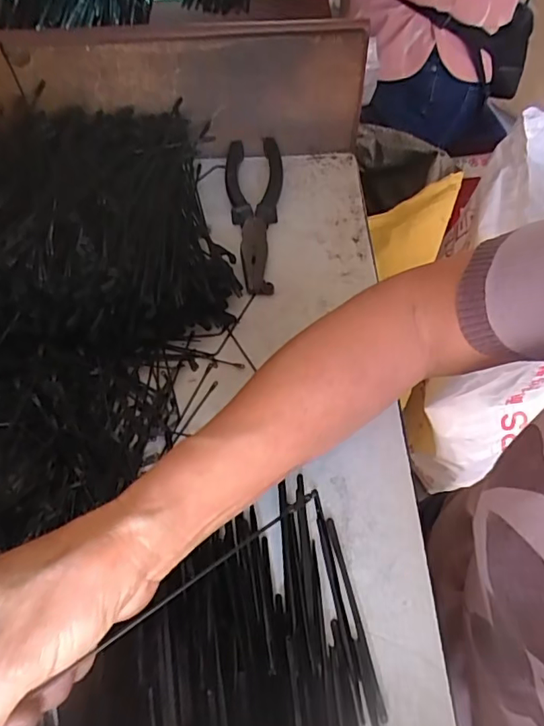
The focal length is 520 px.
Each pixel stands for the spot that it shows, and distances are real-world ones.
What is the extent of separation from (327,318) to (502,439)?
2.375 ft

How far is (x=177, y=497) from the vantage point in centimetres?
22.8

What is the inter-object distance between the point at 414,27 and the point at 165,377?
0.709 meters

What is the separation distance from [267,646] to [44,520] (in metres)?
0.150

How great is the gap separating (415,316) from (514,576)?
0.456ft

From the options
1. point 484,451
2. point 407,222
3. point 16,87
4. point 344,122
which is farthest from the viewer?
point 484,451

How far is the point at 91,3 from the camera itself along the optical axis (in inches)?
26.15

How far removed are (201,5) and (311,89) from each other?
0.386 meters

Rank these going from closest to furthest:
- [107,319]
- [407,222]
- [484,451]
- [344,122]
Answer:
[107,319], [344,122], [407,222], [484,451]

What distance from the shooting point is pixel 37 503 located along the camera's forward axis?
31.6 centimetres

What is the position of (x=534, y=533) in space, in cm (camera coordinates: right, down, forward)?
(11.4, 7.4, 22.5)

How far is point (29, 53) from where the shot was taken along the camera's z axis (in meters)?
0.434

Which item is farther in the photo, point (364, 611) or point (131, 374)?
point (131, 374)

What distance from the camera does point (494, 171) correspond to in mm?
754

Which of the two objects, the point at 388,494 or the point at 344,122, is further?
the point at 344,122

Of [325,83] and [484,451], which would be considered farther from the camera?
[484,451]

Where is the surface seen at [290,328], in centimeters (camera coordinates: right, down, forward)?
(1.4, -2.7, 39.4)

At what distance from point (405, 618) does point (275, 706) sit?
0.262ft

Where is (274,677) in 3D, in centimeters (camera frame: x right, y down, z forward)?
(0.1, 15.4, 25.9)

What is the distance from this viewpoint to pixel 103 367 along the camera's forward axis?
35.7 centimetres

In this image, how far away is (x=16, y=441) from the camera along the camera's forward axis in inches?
12.90

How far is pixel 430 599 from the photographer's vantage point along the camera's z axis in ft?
0.935

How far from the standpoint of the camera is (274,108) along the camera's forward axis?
48.1 cm
